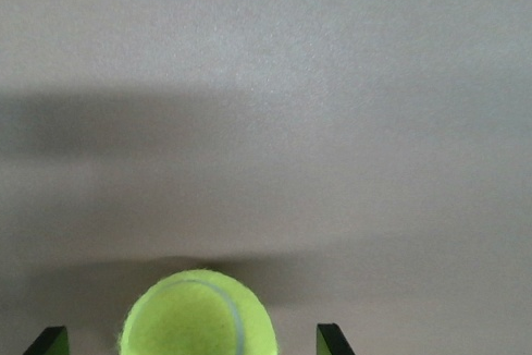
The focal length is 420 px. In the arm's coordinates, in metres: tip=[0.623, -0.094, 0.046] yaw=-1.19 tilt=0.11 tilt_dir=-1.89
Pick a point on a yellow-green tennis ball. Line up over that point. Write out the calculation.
Yellow-green tennis ball: pixel (198, 340)
Going straight down, the gripper lands at: (193, 334)
Error right in the image: about 0.002 m
Error up in the image: about -0.001 m
Image right, in the arm's axes = (cos(yaw), sin(yaw)) = (cos(-1.19), sin(-1.19)) = (0.372, -0.928)
Image up, in the arm's axes = (-sin(yaw), cos(yaw)) = (0.928, 0.372)
Move = error right * image right + error up * image up = 0.002 * (0.372, -0.928) + (-0.001) * (0.928, 0.372) = (0.000, -0.002) m
New position = tip + move = (0.623, -0.094) + (0.000, -0.002) = (0.623, -0.096) m
Length of the move = sqrt(0.000^2 + (-0.002)^2) = 0.002 m
Lined up already (within 0.02 m)? 0.002 < 0.02, so yes
